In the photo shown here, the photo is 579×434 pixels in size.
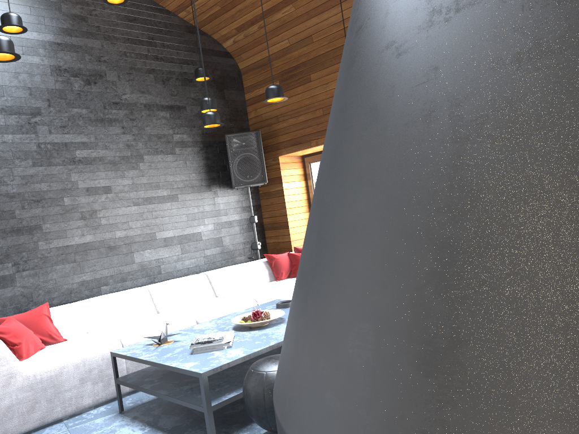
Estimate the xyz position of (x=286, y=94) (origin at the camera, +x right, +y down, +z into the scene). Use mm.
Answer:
(-33, -1586, 6521)

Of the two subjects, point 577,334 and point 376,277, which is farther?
point 376,277

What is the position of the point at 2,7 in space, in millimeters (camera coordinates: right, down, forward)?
(-2858, -2076, 4994)

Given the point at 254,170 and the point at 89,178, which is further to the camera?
the point at 254,170

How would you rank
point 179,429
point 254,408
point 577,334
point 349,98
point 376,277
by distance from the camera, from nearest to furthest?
point 577,334
point 376,277
point 349,98
point 254,408
point 179,429

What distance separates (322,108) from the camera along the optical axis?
6129 mm

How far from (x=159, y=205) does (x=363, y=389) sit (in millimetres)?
5719

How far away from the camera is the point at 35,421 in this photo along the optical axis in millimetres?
3350

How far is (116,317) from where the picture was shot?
177 inches

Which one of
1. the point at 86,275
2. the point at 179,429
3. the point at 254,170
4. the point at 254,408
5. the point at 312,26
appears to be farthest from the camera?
the point at 254,170

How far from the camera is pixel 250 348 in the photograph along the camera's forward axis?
3036 mm

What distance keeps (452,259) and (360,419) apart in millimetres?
197

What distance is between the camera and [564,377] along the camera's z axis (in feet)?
1.30

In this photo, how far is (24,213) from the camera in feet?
16.3

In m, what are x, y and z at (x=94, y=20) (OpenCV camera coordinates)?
(-2.20, -2.20, 5.65)

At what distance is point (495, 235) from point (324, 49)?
19.3 ft

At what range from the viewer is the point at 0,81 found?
4918 millimetres

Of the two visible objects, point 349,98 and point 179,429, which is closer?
point 349,98

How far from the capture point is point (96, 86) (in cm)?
560

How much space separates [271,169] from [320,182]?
20.2 feet

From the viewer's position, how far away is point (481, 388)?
0.44 m

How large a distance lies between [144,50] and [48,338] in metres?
3.64

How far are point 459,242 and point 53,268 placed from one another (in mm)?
5312
